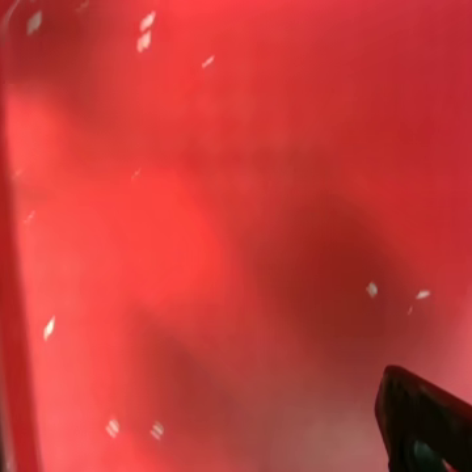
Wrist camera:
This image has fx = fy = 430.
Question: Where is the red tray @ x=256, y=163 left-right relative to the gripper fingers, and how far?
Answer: right 0.042 metres

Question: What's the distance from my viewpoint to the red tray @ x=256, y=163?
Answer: roughly 0.213 metres

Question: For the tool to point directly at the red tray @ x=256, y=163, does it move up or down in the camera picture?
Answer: up

